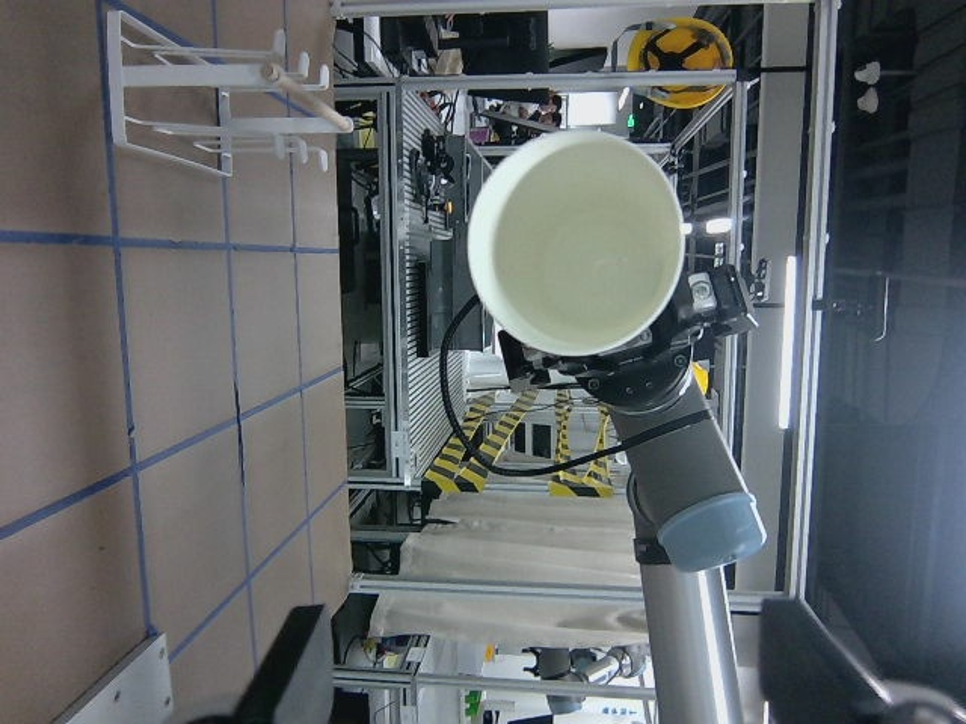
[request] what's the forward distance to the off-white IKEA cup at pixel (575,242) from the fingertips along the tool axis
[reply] 27.9 centimetres along the approach axis.
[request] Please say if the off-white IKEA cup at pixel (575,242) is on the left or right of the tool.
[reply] Right, that's it.
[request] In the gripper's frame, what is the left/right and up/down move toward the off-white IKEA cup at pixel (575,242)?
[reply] You'd move 3.9 centimetres to the right and 10.1 centimetres up.
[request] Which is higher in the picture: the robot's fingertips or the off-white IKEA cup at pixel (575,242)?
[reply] In the picture, the off-white IKEA cup at pixel (575,242) appears higher than the robot's fingertips.
